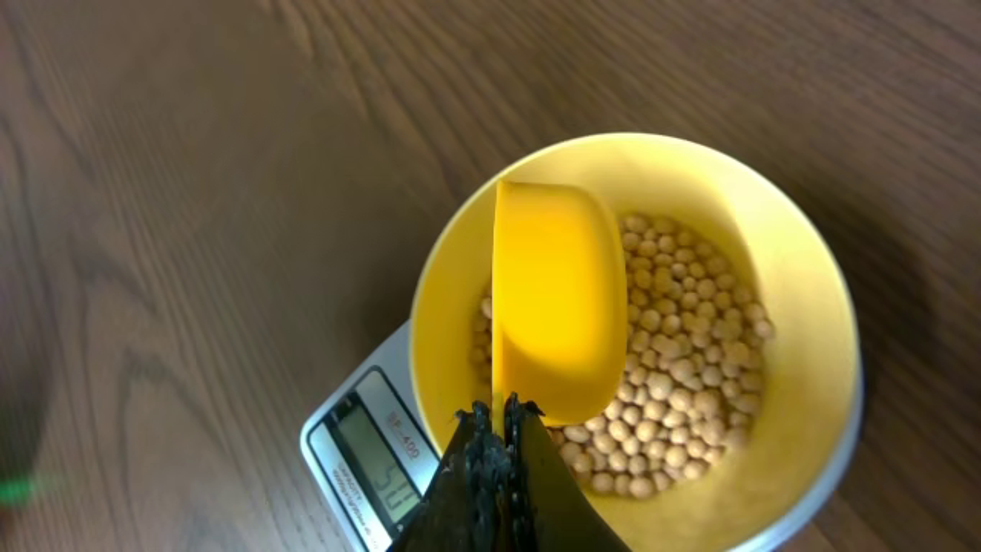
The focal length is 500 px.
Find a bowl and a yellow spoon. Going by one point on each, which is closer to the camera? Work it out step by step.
Bowl: at (655, 175), depth: about 15.1 cm
Yellow spoon: at (560, 281), depth: about 10.3 cm
Comparison: 10.3 < 15.1
Closer: yellow spoon
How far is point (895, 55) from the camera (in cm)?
20.7
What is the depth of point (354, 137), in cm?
29.1
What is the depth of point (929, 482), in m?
0.171
